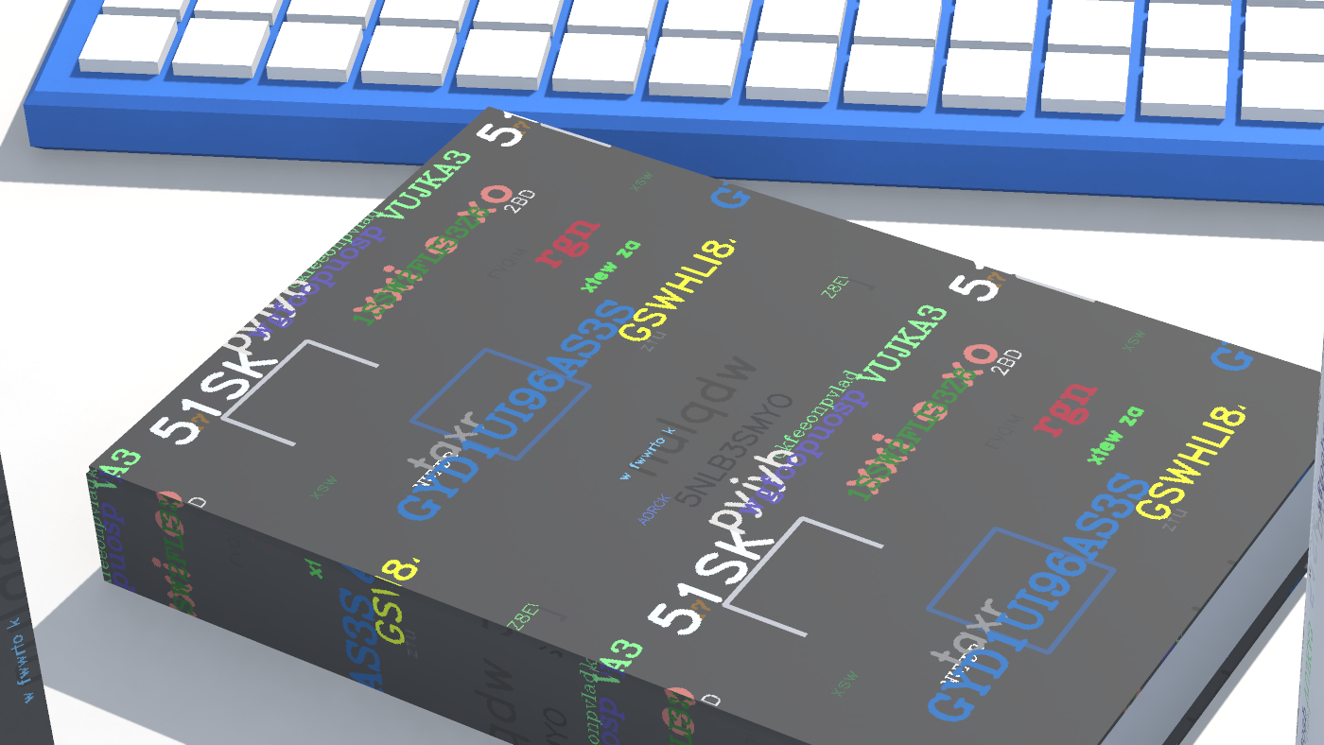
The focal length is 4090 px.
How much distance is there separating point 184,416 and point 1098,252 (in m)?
0.18

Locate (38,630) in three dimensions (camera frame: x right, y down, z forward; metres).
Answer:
(-0.107, 0.044, 0.700)

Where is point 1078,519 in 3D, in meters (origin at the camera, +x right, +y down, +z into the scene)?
(0.068, 0.024, 0.672)

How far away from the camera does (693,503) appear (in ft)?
2.23

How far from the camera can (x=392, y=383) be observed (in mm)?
709

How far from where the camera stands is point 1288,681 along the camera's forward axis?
676 millimetres

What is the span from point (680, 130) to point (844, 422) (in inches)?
4.40

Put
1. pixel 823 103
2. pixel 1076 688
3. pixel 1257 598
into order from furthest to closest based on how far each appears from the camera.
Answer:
pixel 823 103 → pixel 1257 598 → pixel 1076 688

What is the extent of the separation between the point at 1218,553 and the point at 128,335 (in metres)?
0.22

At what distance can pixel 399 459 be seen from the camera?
27.25 inches

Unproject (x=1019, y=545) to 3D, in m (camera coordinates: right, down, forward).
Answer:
(0.058, 0.028, 0.667)

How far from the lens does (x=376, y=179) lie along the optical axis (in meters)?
0.80

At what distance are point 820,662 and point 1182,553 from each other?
6.4 cm

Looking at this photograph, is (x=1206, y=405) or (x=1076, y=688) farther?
(x=1206, y=405)

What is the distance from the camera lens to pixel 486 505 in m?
0.68

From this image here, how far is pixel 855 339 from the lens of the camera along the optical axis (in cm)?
71.3

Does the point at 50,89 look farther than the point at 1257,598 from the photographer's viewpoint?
Yes

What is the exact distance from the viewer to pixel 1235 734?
0.67 meters

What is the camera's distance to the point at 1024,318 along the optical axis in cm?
71.6

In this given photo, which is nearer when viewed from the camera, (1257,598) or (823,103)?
(1257,598)

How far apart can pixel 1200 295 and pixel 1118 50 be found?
0.203 feet

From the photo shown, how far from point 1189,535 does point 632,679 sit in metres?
0.10

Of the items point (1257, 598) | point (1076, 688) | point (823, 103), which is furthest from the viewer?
point (823, 103)
